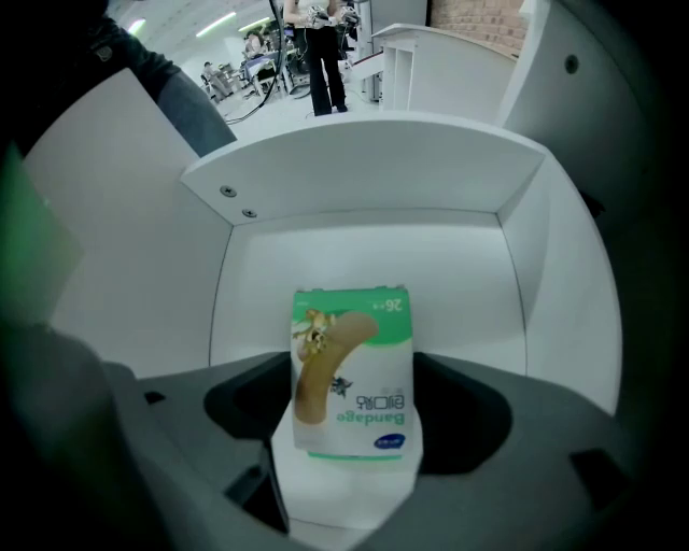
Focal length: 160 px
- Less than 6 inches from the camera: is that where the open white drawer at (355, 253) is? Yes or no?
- yes
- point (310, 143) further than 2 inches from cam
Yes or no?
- yes
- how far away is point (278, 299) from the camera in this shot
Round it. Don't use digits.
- five inches
